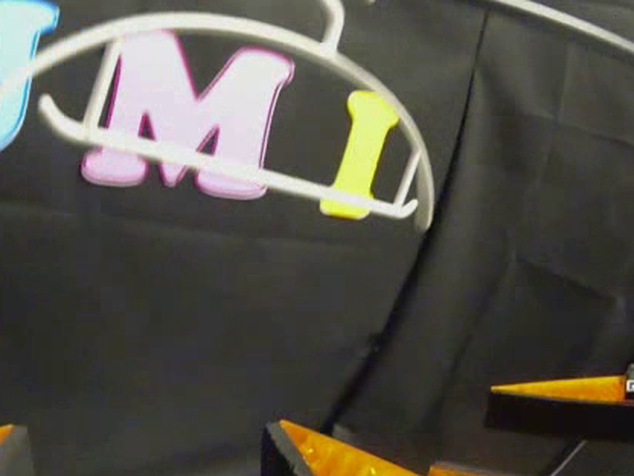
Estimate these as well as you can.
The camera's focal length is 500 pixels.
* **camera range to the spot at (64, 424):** 79.7 centimetres.
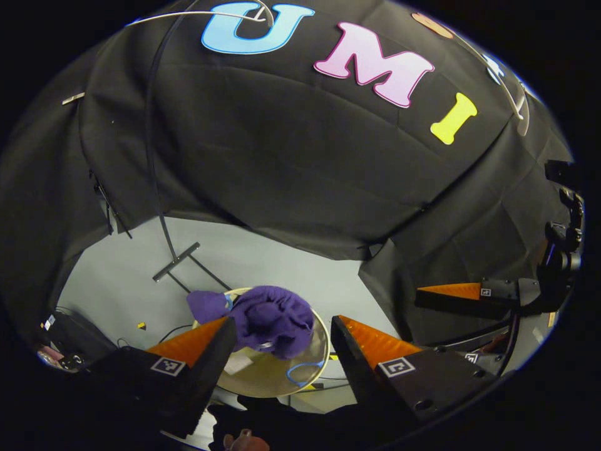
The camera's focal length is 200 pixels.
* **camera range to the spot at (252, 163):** 66.2 centimetres.
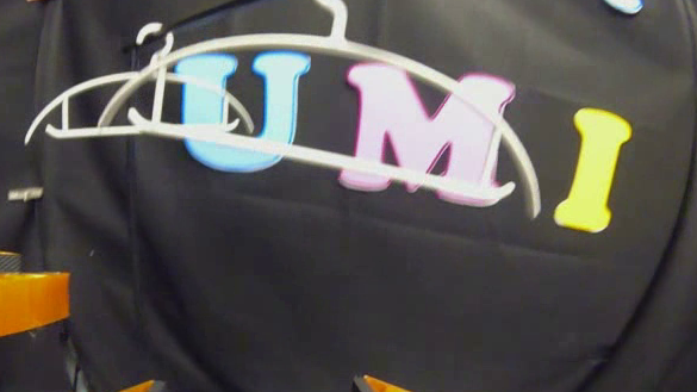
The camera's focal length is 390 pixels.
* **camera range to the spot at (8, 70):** 68.6 centimetres.
